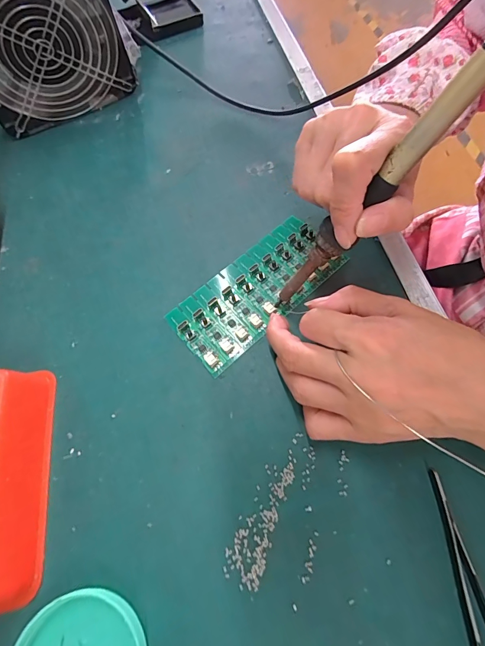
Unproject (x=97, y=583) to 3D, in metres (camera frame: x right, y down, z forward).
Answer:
(-0.079, 0.140, 0.218)

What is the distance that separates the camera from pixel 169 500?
0.230 meters

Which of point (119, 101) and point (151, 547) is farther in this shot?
point (119, 101)

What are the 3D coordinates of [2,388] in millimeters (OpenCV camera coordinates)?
(-143, 37, 223)

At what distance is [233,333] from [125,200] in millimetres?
171

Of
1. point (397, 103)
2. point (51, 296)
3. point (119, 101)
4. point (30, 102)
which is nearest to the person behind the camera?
point (397, 103)

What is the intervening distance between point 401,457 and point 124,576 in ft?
0.558

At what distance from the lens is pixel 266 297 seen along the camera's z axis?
275mm

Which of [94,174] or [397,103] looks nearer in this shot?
[397,103]

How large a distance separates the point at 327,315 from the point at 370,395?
0.048m

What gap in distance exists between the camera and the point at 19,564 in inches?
8.34

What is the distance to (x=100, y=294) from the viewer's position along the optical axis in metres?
0.290

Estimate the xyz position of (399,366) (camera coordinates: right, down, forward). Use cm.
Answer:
(8.0, 2.0, 18.5)

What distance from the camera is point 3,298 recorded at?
11.52 inches

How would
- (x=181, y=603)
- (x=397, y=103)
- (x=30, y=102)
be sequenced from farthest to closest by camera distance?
(x=30, y=102) > (x=397, y=103) > (x=181, y=603)

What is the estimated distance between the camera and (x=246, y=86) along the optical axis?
37.9 cm

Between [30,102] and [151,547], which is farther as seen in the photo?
[30,102]

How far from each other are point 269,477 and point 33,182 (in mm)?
338

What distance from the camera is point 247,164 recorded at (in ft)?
1.088

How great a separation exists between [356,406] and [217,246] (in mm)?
170

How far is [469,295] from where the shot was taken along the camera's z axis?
1.179 ft

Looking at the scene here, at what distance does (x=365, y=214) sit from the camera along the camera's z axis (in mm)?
180

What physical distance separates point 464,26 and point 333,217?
248mm
